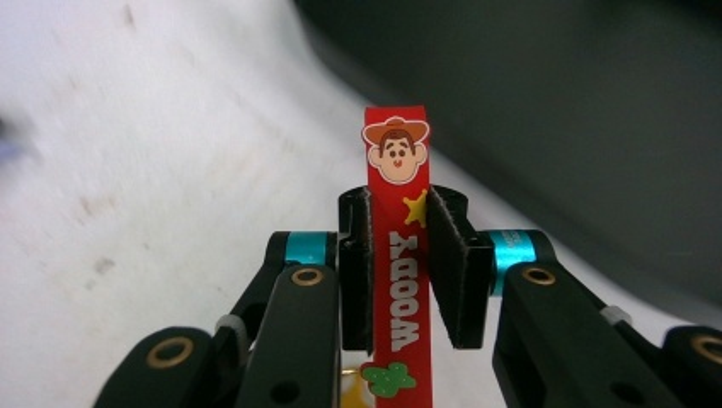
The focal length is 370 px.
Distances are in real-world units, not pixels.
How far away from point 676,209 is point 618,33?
9.0 cm

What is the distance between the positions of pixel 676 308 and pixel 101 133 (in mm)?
264

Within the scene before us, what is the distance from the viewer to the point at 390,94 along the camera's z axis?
0.15 metres

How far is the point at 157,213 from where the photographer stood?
173 mm

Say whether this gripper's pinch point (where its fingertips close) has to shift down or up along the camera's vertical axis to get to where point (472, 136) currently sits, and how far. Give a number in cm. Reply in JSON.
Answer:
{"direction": "up", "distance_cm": 3.7}

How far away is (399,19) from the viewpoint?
19.2cm

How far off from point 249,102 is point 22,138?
123 millimetres

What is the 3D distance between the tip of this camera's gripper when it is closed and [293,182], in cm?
7.3

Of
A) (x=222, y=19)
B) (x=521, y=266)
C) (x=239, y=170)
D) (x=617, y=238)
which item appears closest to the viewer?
(x=521, y=266)

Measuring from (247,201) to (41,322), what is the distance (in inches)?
4.11

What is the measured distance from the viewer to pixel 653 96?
0.548 feet

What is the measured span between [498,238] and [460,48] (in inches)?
5.31

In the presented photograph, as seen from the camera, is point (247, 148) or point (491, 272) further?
point (247, 148)

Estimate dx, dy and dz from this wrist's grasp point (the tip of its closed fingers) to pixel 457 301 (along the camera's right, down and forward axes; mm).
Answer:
(11, 14, -35)

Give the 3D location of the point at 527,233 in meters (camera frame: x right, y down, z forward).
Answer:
(0.037, 0.007, 0.083)

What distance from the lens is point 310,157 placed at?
0.17 meters

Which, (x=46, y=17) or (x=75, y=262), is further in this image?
(x=46, y=17)

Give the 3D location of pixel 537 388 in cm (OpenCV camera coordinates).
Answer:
(3.1, 3.3, 6.4)

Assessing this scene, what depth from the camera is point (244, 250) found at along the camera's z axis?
0.538ft

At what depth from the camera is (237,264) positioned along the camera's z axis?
16.2 cm

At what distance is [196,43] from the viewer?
0.20 metres

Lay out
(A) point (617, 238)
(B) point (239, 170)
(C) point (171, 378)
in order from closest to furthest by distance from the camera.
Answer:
(C) point (171, 378)
(A) point (617, 238)
(B) point (239, 170)

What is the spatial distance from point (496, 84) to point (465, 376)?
131 mm

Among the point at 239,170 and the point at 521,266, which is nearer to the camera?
the point at 521,266

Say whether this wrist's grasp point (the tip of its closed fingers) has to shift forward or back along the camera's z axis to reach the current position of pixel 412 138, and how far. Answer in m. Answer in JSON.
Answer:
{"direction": "back", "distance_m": 0.021}

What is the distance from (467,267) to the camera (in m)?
0.07

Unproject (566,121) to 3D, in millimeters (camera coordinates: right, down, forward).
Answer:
(93, -37, 167)
